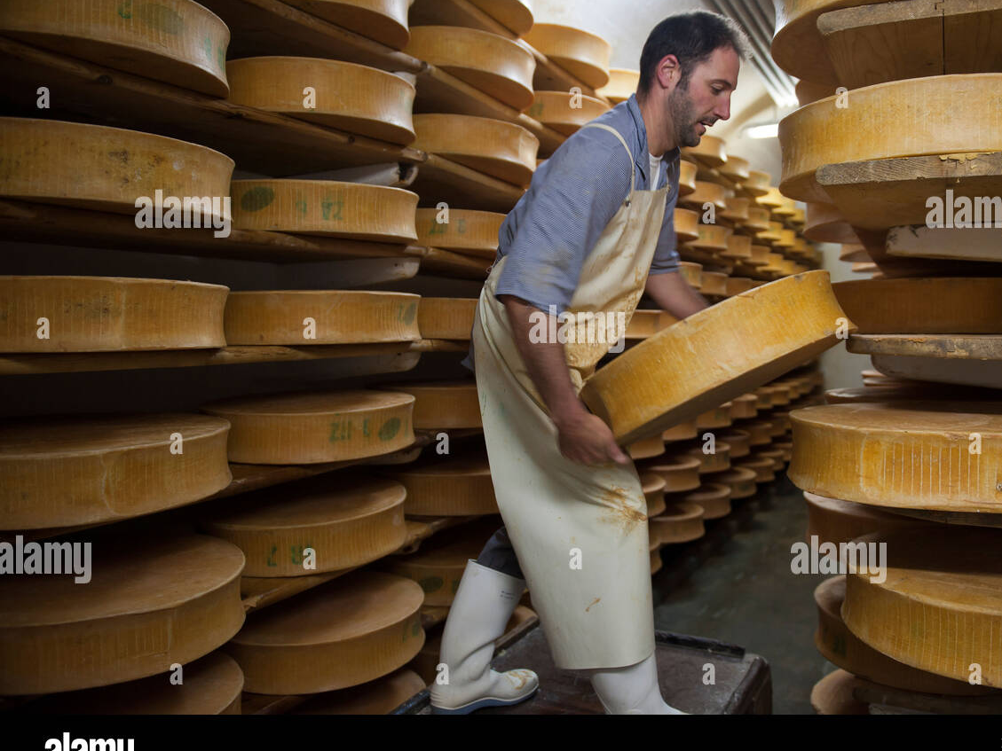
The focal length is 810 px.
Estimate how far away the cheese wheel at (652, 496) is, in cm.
350.4
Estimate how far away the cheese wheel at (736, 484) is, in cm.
511.7
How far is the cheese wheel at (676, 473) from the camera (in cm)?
398.8
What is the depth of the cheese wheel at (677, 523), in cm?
396.9
